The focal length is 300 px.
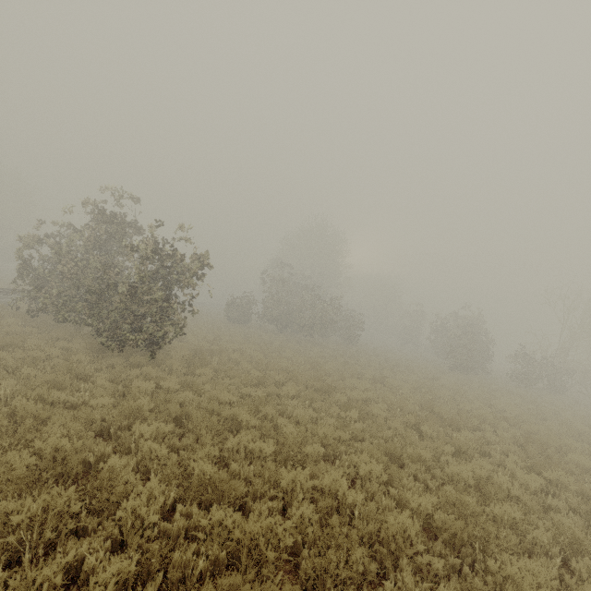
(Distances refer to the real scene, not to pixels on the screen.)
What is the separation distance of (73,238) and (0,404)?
862 centimetres

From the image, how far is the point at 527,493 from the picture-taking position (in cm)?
698

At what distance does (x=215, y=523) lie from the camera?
416 cm

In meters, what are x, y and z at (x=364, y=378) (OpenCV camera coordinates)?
(4.07, 4.89, 17.47)

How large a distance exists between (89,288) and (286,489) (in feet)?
34.8

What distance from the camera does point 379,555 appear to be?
175 inches

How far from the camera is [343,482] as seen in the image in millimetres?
5520

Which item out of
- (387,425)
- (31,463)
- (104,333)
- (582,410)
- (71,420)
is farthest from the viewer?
(582,410)

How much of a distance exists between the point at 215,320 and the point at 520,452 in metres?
26.5

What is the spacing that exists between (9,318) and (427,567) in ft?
62.2

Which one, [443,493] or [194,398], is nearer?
[443,493]

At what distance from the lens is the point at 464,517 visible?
5.52m

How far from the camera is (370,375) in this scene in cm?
1883

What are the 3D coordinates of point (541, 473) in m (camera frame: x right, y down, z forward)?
(6.90, 4.99, 8.29)

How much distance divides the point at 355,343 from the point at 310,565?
3237 centimetres

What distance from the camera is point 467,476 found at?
6.90m

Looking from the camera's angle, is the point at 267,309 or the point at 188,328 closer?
the point at 188,328

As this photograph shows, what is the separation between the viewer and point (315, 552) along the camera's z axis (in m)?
4.27

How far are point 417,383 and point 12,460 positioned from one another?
17429mm

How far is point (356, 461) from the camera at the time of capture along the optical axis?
6500mm

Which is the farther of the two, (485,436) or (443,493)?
(485,436)

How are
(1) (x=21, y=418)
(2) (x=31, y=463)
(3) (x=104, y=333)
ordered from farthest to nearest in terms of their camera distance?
(3) (x=104, y=333), (1) (x=21, y=418), (2) (x=31, y=463)
